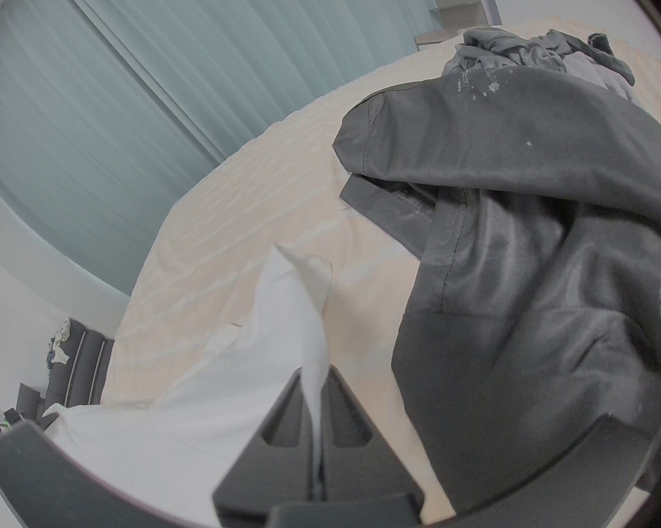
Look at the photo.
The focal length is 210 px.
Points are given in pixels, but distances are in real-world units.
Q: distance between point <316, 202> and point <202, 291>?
8.3 in
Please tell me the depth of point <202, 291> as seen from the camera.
10.9 in
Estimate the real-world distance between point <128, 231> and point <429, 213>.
70.7 in
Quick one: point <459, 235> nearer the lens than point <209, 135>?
Yes
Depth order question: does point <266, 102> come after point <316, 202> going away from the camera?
Yes
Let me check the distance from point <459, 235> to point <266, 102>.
44.6 in
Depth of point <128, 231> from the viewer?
42.7 in
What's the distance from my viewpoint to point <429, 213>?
6.2 in
